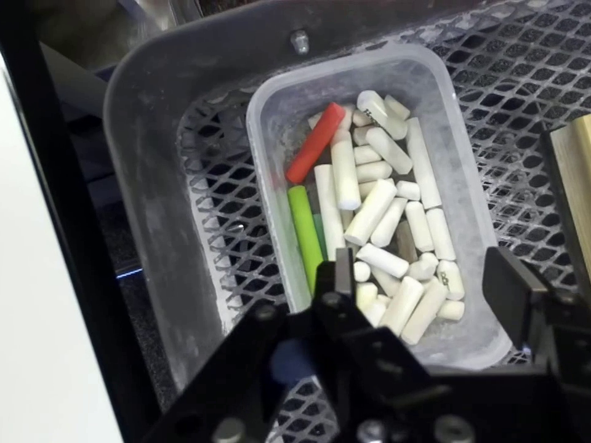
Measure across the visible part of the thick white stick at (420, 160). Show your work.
Physical span ≈ 4.7 cm
Edges: (409, 119), (433, 207)
Span in pixels = sqrt((433 - 409)^2 + (207 - 119)^2) = 91 px
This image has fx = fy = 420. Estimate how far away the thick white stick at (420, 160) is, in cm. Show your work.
Depth = focal length * physical span / span in pixels = 420 * 4.7 / 91 = 21.7 cm
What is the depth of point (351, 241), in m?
0.207
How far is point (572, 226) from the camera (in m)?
0.217
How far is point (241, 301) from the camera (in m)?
0.222
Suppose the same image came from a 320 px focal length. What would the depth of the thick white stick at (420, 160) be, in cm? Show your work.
Depth = focal length * physical span / span in pixels = 320 * 4.7 / 91 = 16.5 cm
